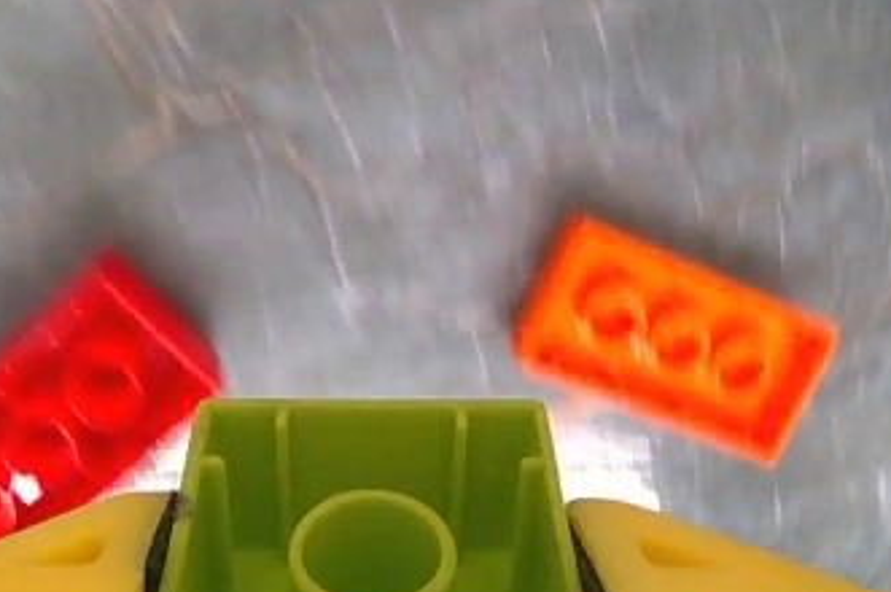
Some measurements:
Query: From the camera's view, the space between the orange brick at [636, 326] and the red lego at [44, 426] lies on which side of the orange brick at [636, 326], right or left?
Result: Left.
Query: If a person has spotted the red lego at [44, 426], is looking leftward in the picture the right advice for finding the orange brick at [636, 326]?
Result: No.
